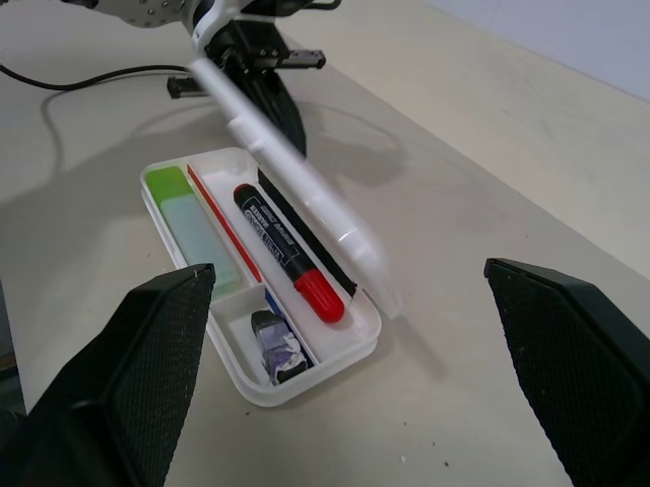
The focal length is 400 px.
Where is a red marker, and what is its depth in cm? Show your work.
Location: (310, 283)
Edge pixels: (278, 261), (299, 245)
Size in the image = √((299 - 278)² + (261 - 245)²) = 26 px
Physical size ≈ 1.8 cm
Depth = focal length × physical size / size in the image = 400 × 1.8 / 26 = 27.7 cm
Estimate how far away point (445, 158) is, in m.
0.401
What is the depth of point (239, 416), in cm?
20.1
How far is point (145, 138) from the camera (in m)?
0.361
